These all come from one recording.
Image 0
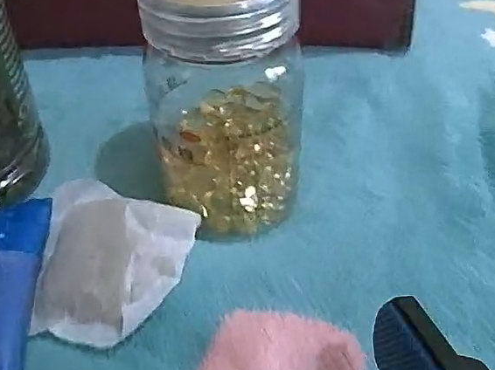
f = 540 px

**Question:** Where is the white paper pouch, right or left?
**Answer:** left

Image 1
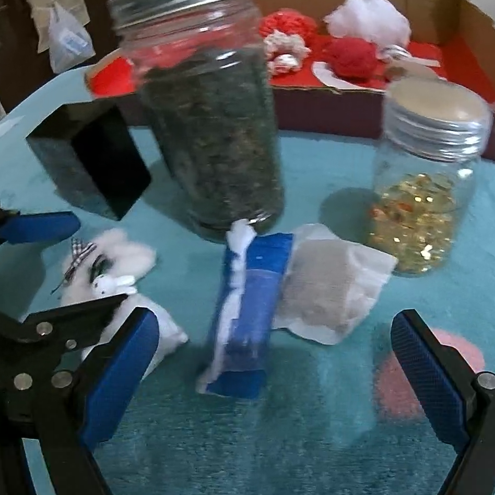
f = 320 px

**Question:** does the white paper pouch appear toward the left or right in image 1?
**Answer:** right

